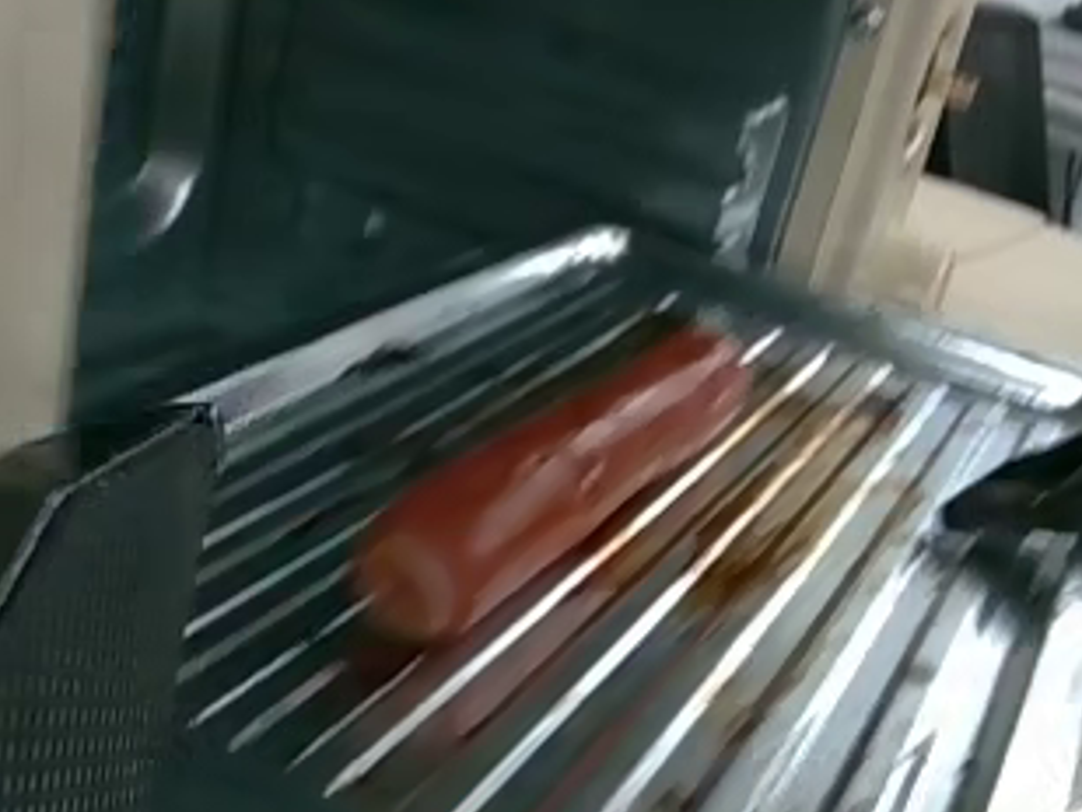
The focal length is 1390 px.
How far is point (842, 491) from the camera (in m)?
0.287
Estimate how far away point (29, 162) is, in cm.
10.0
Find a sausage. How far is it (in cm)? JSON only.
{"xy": [509, 505], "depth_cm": 24.2}
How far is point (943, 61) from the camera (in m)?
0.403
